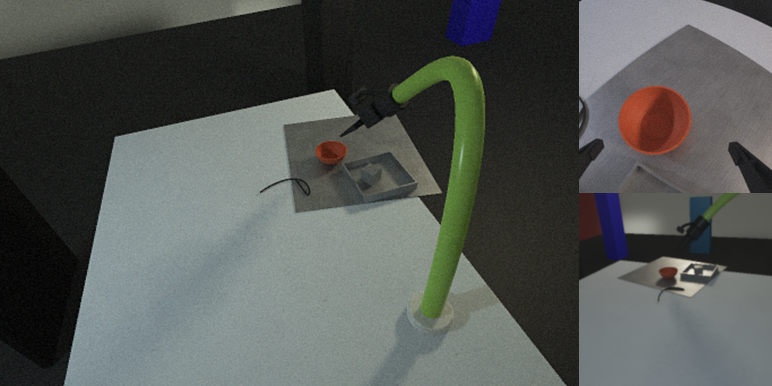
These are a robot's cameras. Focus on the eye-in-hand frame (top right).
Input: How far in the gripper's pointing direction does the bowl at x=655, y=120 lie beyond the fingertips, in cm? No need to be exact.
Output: 13 centimetres
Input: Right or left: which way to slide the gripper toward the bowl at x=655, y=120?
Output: left
